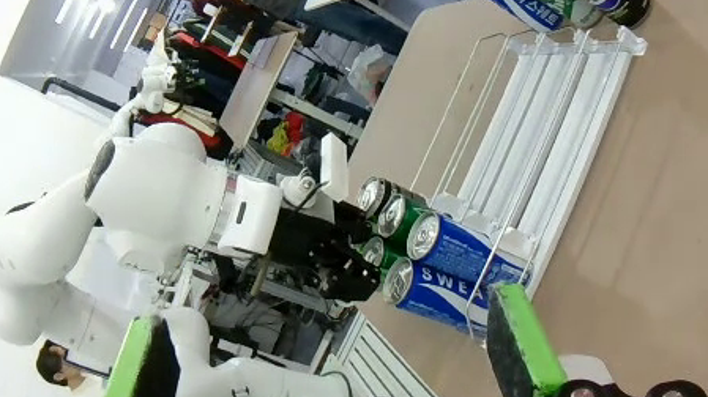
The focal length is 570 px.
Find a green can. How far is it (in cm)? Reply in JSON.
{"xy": [394, 221], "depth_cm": 63.1}
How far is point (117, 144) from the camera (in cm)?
51.7
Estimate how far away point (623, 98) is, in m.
0.589
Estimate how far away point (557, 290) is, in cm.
56.5
